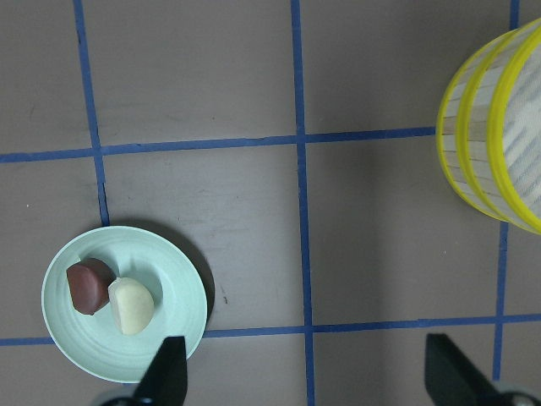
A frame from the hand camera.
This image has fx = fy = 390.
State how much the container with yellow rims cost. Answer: The photo doesn't show what the yellow-rimmed container cost, so I can't tell.
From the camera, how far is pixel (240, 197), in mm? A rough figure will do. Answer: about 472 millimetres
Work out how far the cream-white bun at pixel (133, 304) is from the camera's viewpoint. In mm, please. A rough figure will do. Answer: about 447 millimetres
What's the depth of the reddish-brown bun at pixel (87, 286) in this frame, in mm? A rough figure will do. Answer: about 450 millimetres
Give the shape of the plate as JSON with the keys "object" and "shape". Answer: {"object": "plate", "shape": "round"}
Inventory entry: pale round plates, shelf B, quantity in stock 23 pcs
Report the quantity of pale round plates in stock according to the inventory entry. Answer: 23 pcs
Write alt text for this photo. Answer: Two small bun-like items, one brown and one cream, rest on a pale plate on a grey surface marked with blue lines, with a yellow-rimmed basket at the upper right.
